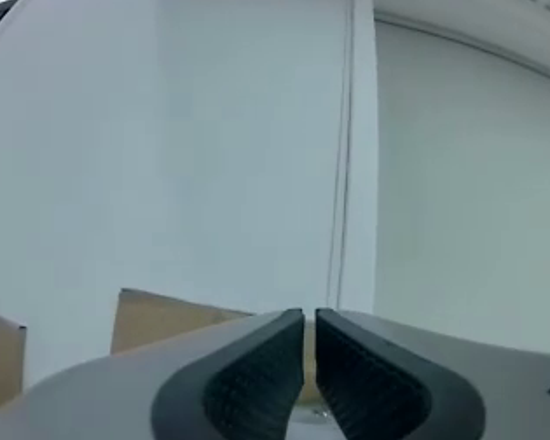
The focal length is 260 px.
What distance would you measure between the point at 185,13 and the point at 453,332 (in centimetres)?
176.3

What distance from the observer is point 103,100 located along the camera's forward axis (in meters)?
0.875

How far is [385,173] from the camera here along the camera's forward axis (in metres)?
0.990

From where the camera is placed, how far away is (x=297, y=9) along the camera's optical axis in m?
0.964

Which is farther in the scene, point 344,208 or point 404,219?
point 404,219

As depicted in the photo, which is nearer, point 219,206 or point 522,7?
point 219,206

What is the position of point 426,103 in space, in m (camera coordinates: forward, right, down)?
(1.059, 0.729, -0.546)

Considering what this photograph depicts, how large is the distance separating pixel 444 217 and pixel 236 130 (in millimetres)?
870

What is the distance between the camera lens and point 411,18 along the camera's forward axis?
3.819 ft

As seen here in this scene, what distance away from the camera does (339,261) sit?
732 mm

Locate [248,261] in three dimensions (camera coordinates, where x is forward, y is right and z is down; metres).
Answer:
(0.745, -0.073, 0.115)

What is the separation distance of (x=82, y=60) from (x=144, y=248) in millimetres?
937

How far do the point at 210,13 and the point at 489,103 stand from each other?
1505 millimetres

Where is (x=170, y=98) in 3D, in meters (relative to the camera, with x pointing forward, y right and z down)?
(0.866, -0.389, -0.427)

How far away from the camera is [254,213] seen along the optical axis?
2.535 ft

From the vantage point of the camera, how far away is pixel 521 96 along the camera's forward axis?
1.061 m

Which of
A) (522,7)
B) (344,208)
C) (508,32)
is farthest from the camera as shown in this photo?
(508,32)

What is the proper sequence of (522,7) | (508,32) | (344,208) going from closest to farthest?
1. (344,208)
2. (522,7)
3. (508,32)

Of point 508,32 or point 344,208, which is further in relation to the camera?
point 508,32

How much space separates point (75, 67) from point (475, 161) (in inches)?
73.92

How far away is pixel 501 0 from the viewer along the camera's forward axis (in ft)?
2.945

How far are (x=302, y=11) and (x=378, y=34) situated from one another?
501 mm

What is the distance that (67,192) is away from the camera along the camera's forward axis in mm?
802
